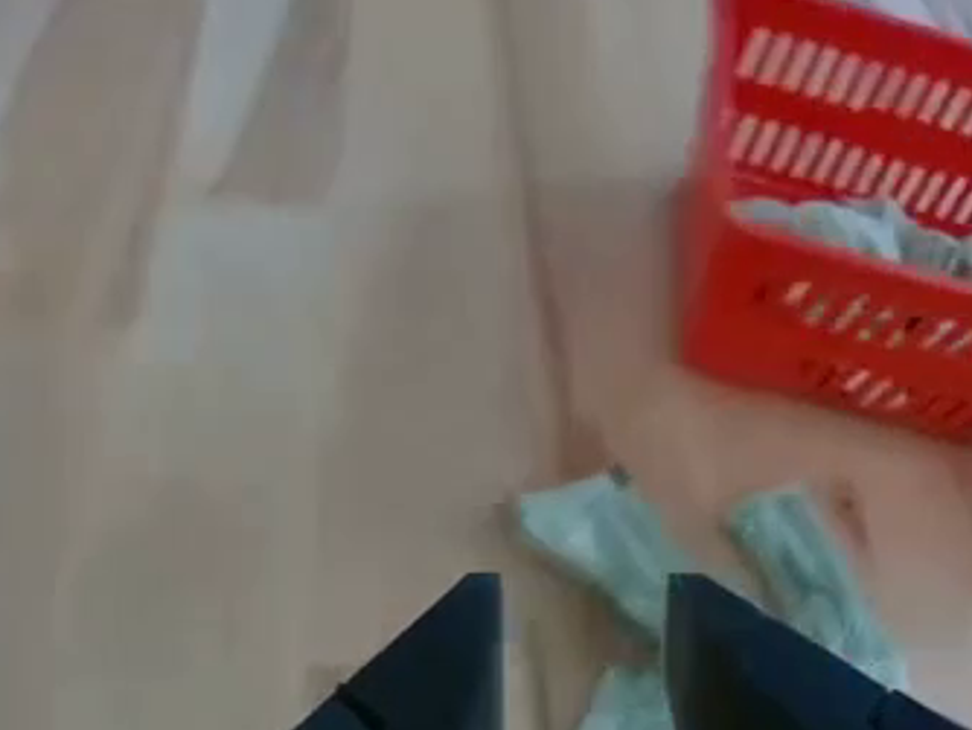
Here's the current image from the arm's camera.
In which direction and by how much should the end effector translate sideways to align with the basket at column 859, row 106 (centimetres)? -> right 9.1 cm
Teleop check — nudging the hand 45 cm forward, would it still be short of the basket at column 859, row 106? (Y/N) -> N
